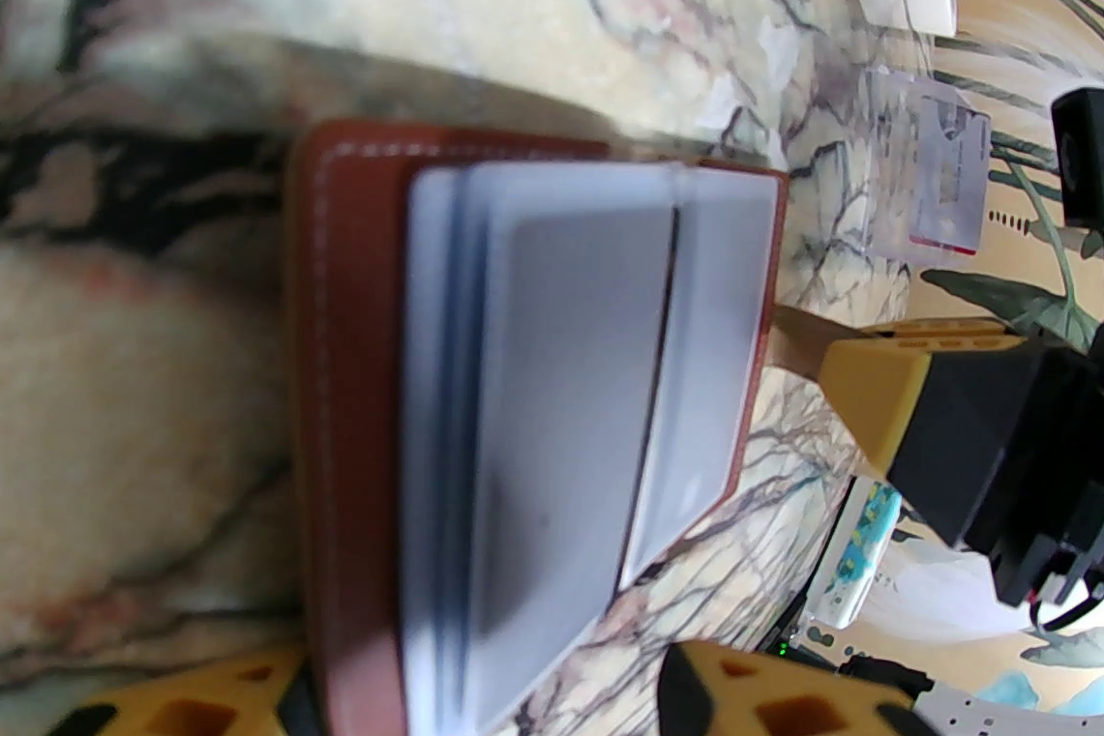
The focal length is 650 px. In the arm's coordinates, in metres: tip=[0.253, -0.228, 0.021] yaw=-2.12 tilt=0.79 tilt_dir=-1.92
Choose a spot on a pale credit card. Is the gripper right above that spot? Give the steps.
Pale credit card: pixel (944, 187)
Where the gripper would land: (462, 650)
Gap right in the image: about 0.364 m
Gap up in the image: about 0.073 m
Image right, in the arm's axes = (cos(yaw), sin(yaw)) = (cos(-2.12), sin(-2.12)) = (-0.522, -0.853)
Image up, in the arm's axes = (-sin(yaw), cos(yaw)) = (0.853, -0.522)
Move = gap right * image right + gap up * image up = 0.364 * (-0.522, -0.853) + 0.073 * (0.853, -0.522) = (-0.128, -0.349) m
Target = tip + move = (0.253, -0.228) + (-0.128, -0.349) = (0.125, -0.577) m
Distance to move = sqrt((-0.128)^2 + (-0.349)^2) = 0.372 m
Lined up (within 0.02 m)? 0.372 >= 0.02, so no
